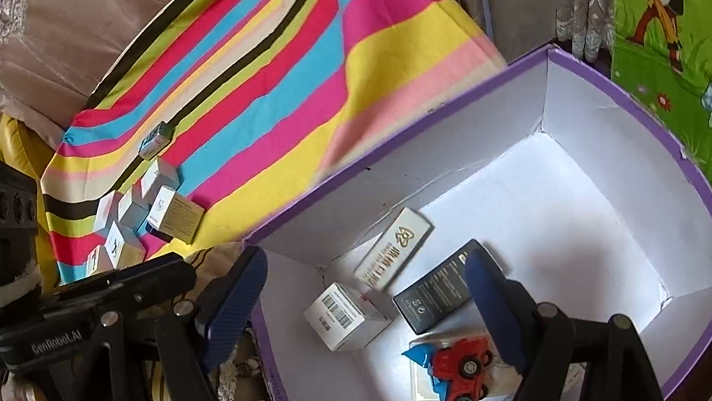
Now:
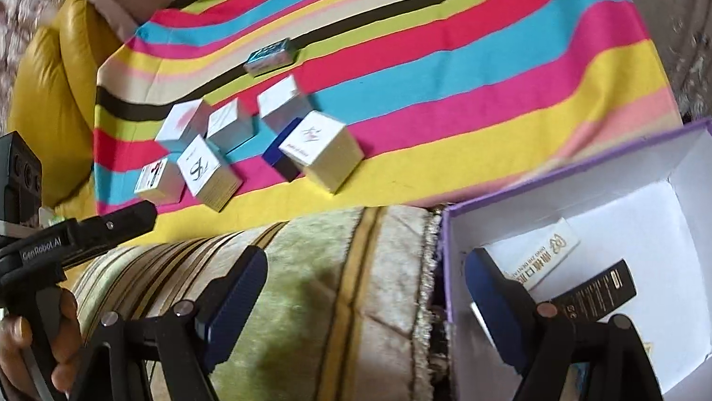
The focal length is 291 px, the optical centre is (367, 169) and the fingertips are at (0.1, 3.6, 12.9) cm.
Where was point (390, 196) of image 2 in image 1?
[216, 238]
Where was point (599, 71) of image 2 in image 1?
[350, 68]
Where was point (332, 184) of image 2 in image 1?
[183, 238]
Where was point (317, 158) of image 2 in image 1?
[162, 223]
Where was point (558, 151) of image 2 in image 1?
[321, 163]
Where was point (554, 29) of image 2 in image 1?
[338, 37]
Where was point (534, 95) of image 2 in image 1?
[318, 113]
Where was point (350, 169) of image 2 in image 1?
[196, 223]
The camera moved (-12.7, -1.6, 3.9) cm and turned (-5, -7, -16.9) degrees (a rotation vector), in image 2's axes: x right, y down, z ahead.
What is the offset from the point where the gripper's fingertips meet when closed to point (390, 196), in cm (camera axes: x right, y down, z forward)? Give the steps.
Match in image 1: (216, 238)
Lens distortion: too large to triangulate
Depth ≈ 20.5 cm
Right of the camera = (x - centre x) * depth / focal length = (390 - 367) * 20.5 / 291 = 1.6 cm
Down from the camera = (y - centre y) * depth / focal length = (196 - 169) * 20.5 / 291 = 1.9 cm
From the fingertips = (right, down, depth) - fingertips = (1.6, 1.9, 20.5) - (0.1, 3.6, 12.9) = (1.5, -1.7, 7.6) cm
Between the fingers? no
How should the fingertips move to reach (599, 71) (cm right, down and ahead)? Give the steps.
Match in image 1: (350, 68)
Lens distortion: too large to triangulate
Depth ≈ 14.7 cm
Right of the camera ≈ 16.4 cm
Down from the camera ≈ -6.9 cm
From the fingertips = (right, down, depth) - fingertips = (16.4, -6.9, 14.7) - (0.1, 3.6, 12.9) = (16.3, -10.5, 1.8) cm
Between the fingers? no
